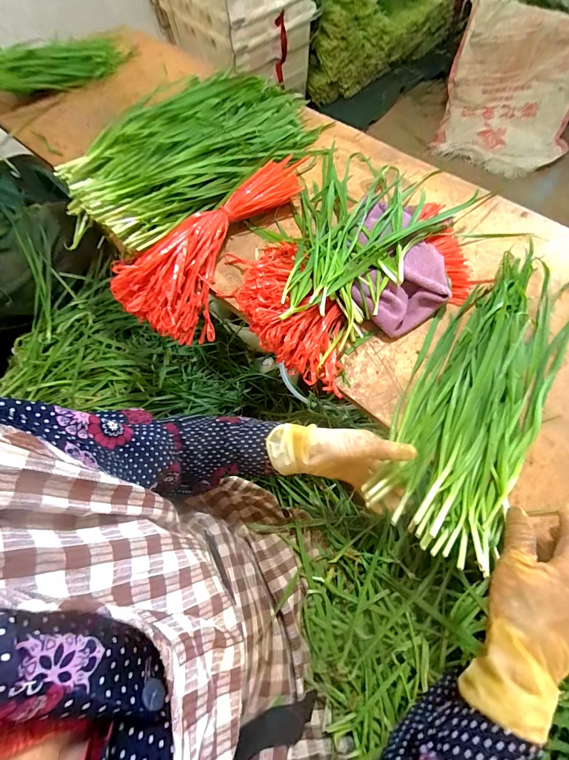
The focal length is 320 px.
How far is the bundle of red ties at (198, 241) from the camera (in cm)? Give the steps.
Endpoints: (110, 291), (306, 158)
Real size ≈ 37.4 cm
Apparent size = √((306 - 110)² + (291 - 158)²) = 237 px
Distance from the camera = focal length · real size / apparent size = 320 · 37.4 / 237 = 50.5 cm
